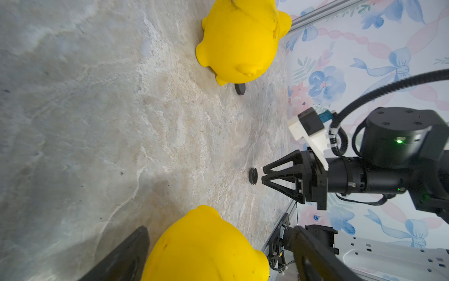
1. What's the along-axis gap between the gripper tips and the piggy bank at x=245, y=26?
Close to 0.149 meters.
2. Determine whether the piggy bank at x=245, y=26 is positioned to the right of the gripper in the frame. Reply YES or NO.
YES
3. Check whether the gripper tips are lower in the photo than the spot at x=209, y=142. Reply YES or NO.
YES.
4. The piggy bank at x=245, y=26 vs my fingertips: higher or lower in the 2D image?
In the 2D image, the piggy bank at x=245, y=26 appears higher than the fingertips.
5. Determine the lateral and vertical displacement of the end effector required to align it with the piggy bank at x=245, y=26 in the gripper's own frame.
It's 0.028 meters to the right and 0.118 meters up in the gripper's frame.
